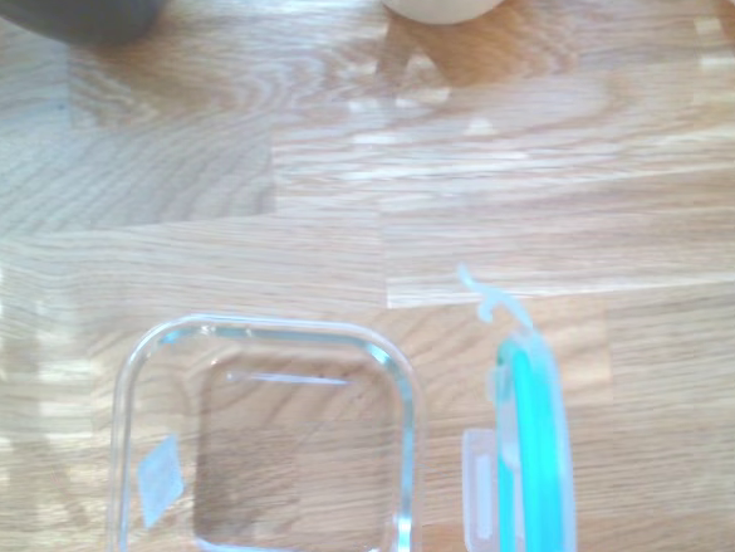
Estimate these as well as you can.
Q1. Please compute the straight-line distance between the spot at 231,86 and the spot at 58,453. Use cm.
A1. Just about 19.9 cm.

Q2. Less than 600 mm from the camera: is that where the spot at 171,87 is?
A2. Yes.

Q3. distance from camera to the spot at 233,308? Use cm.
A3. The spot at 233,308 sits about 36.7 cm away.

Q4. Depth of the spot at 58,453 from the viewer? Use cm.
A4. It's 37.3 cm away.

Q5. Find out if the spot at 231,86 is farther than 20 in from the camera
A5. No.

